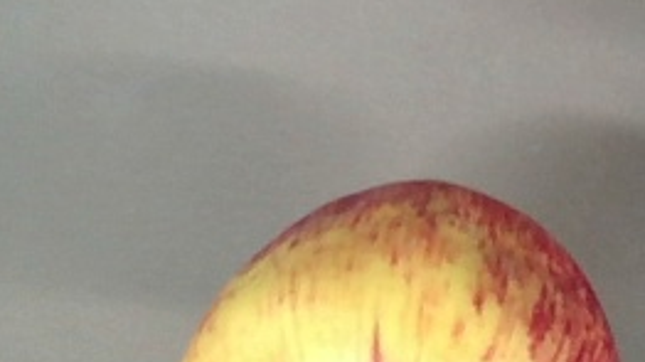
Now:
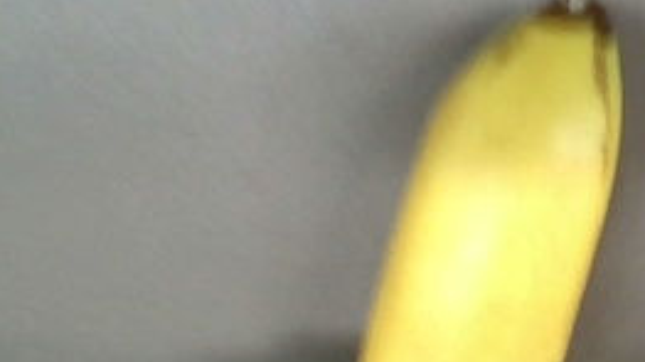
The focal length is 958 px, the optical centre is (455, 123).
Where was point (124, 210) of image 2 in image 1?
out of view
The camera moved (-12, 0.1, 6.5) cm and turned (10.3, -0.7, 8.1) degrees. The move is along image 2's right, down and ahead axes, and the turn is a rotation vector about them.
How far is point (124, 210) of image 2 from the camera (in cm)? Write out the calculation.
In image 1: out of view, so can't triangulate
Depth by eye ≈ 20.7 cm
